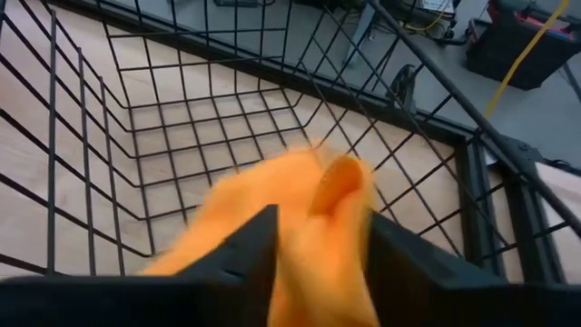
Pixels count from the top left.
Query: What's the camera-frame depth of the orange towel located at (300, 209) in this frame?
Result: I'd estimate 0.105 metres.
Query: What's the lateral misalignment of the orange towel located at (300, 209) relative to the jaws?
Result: 0.008 metres to the left, roughly.
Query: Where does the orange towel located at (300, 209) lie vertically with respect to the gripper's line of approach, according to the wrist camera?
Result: The orange towel located at (300, 209) is 0.004 metres up.
